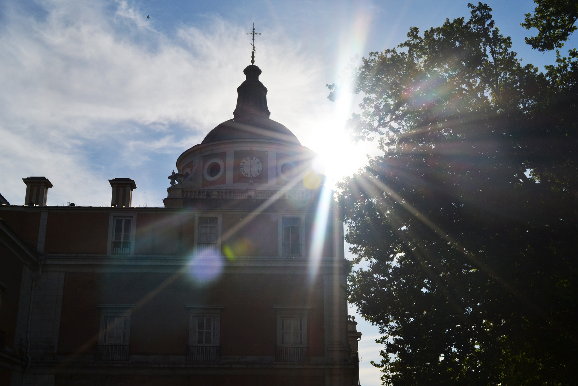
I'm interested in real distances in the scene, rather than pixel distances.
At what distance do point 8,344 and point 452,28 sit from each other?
62.8 ft

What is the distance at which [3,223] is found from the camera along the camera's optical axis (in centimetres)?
2116

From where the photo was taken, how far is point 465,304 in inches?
769

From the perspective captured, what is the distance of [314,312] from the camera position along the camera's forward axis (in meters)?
25.0

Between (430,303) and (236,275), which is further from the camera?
(236,275)

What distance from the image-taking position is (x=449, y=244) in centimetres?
1992

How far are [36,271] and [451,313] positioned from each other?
15976 mm

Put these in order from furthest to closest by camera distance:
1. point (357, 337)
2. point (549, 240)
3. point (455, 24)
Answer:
point (357, 337), point (455, 24), point (549, 240)

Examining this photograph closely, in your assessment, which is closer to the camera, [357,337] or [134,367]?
[134,367]

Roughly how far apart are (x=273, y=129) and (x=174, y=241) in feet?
51.3

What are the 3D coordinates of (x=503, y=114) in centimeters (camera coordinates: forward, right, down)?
(1944, 663, -242)

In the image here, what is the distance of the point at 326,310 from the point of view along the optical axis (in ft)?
82.2

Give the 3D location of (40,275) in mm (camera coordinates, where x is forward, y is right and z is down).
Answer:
(25000, -9886, 3253)

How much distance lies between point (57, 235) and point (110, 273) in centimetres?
280

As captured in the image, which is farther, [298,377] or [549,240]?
[298,377]

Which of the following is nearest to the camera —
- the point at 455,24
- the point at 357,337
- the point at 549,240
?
the point at 549,240

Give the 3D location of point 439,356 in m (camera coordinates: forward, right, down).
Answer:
(20.12, 4.81, 5.21)

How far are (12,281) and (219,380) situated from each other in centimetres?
835

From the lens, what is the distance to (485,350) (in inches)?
776

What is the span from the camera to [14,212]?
25.8 meters

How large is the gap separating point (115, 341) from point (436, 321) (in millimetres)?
12289

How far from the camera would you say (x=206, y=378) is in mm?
23688

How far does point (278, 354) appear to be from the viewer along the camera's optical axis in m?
24.3
